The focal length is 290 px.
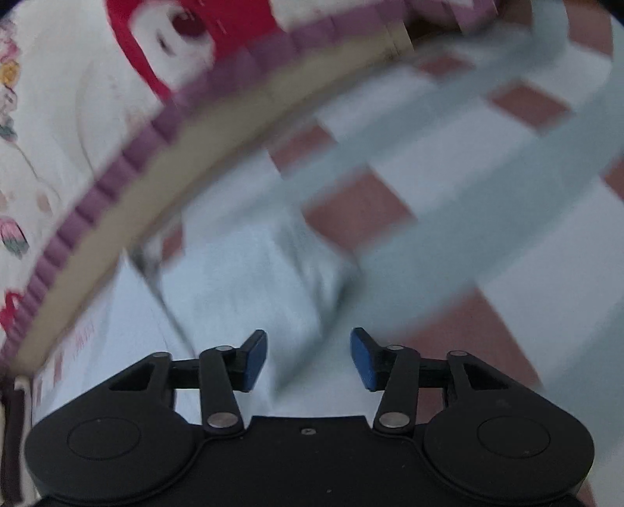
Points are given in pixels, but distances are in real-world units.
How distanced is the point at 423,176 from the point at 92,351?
452mm

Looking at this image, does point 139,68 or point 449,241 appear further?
point 139,68

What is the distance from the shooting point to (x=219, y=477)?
40 mm

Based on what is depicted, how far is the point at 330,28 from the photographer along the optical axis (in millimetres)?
253

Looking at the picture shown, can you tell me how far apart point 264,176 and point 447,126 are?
192 mm

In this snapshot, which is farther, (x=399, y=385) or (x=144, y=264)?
(x=144, y=264)

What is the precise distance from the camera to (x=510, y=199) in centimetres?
14.9

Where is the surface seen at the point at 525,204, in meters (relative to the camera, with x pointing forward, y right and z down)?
(0.142, 0.140, -0.042)

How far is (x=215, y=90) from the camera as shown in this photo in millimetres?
255

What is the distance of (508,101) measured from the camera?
7.31 inches

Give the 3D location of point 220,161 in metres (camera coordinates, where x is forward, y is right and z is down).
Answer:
(0.346, -0.111, -0.143)

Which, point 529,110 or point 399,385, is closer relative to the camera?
point 399,385

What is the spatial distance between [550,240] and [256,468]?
0.597 ft

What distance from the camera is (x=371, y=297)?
0.553 feet

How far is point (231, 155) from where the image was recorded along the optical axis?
1.135 ft

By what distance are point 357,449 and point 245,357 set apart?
60 mm

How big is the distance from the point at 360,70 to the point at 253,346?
37.1 cm

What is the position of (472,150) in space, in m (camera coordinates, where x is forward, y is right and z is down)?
(0.182, 0.129, -0.093)

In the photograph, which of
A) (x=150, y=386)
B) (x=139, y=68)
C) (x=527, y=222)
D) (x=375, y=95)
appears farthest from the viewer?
(x=375, y=95)

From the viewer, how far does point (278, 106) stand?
0.319 meters

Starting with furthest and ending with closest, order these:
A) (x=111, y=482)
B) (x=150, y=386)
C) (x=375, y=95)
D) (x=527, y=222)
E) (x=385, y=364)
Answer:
(x=375, y=95)
(x=527, y=222)
(x=385, y=364)
(x=150, y=386)
(x=111, y=482)

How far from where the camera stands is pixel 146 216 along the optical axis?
35.7 cm

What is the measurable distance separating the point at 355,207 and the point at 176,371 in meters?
0.170
